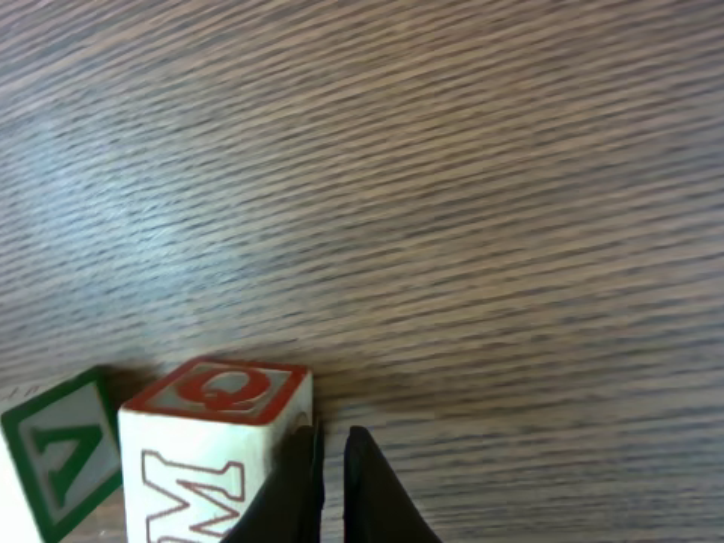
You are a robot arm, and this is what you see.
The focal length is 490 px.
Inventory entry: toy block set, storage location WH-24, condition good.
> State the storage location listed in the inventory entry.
WH-24
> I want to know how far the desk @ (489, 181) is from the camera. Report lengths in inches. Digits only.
3.8
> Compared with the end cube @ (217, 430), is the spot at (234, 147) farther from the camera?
Yep.
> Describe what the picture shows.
Two white letter blocks, one with red markings and one with green, sit on a wood-grain surface beside the dark tips of a gripper.
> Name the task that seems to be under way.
Picking up or arranging letter blocks
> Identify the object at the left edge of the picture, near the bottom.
It is a white block with a green-bordered face bearing a green letter.
